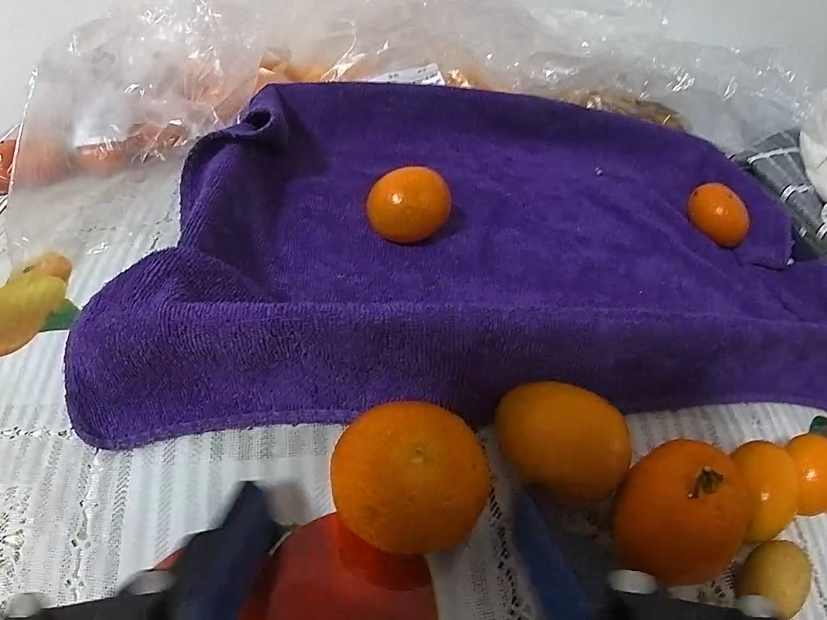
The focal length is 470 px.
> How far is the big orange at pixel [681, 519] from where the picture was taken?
Approximately 0.093 m.
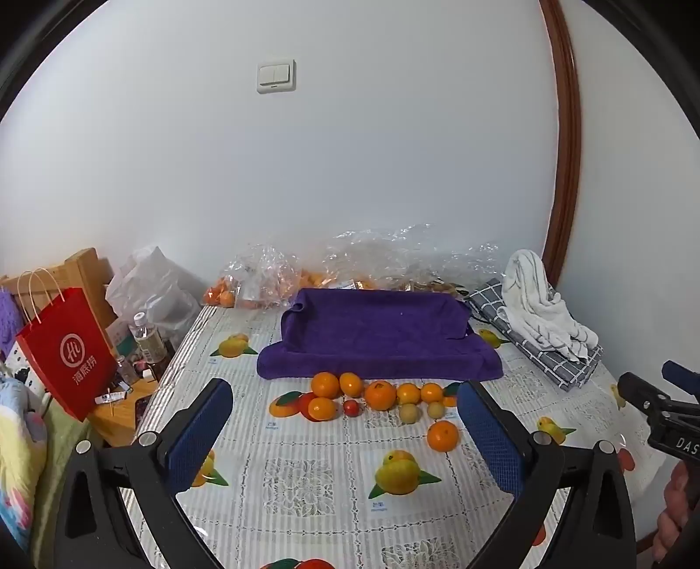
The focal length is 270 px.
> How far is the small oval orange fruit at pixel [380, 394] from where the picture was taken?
Approximately 0.337 m.
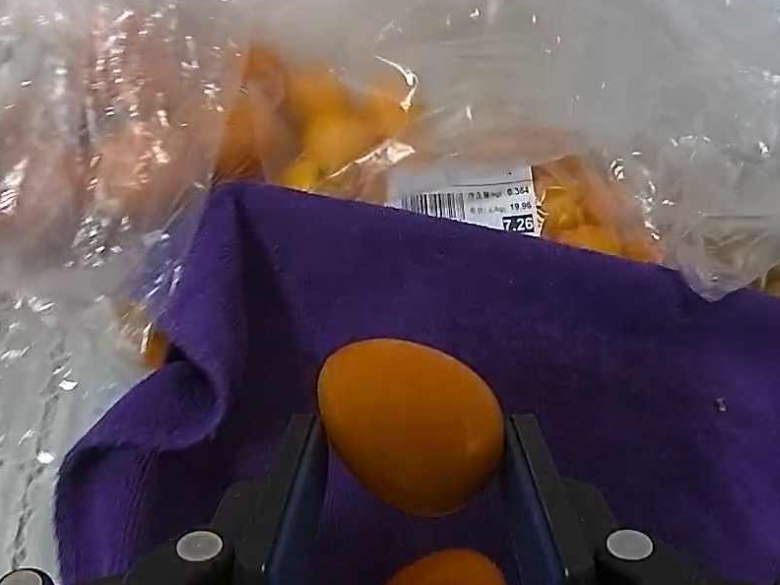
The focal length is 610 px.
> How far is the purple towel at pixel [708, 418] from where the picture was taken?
Approximately 0.224 m.
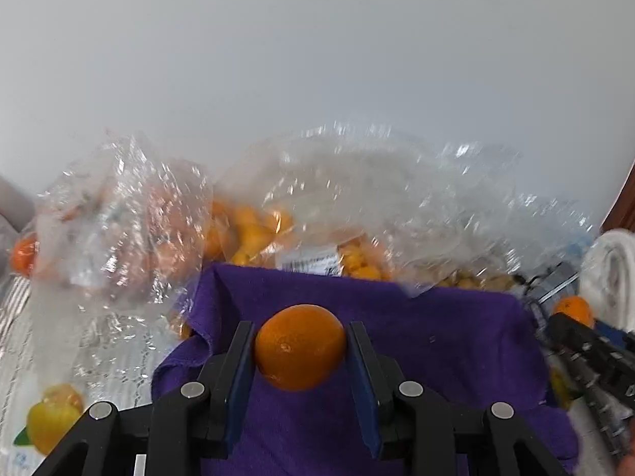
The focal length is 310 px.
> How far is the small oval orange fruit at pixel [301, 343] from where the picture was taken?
Approximately 0.103 m.
